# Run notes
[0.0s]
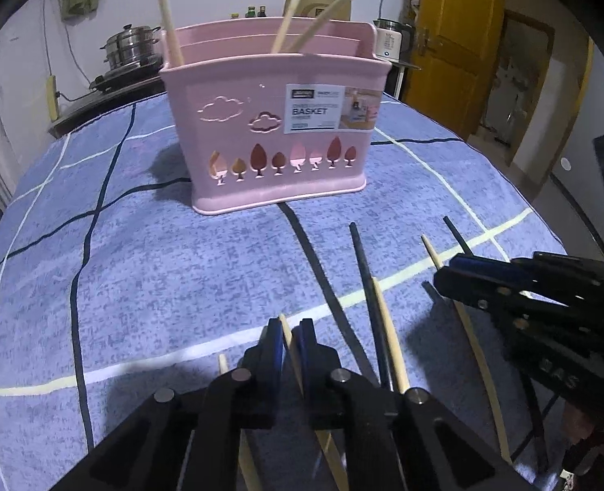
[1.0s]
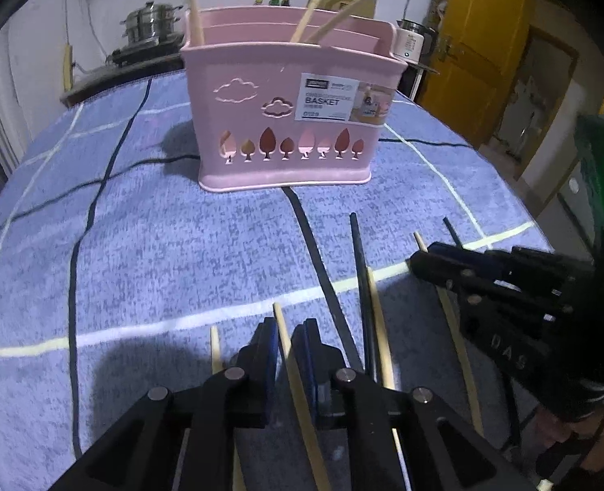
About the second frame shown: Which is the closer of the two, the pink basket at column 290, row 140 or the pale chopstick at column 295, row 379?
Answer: The pale chopstick
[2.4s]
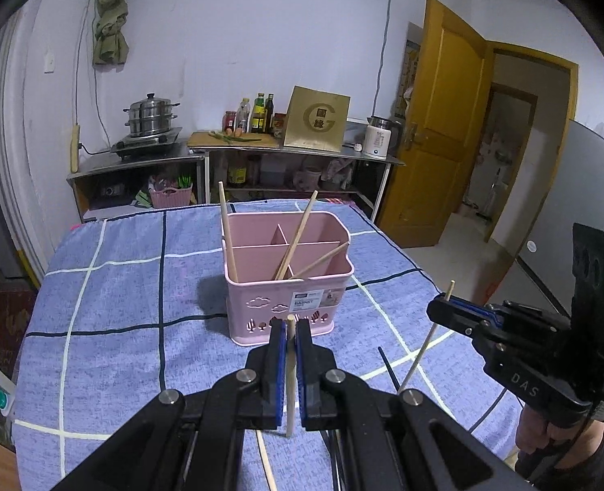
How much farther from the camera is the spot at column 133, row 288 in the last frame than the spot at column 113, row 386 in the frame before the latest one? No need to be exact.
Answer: 25 cm
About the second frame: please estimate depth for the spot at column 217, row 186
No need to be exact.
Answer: 18 cm
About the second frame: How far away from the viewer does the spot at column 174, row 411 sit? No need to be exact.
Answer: 6 cm
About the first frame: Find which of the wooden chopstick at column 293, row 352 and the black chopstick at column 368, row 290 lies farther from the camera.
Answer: The black chopstick
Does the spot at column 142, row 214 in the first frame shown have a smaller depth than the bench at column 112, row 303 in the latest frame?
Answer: Yep
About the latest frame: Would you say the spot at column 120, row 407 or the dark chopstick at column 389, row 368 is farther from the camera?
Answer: The dark chopstick at column 389, row 368
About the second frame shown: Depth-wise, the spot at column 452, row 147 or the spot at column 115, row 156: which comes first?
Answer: The spot at column 115, row 156
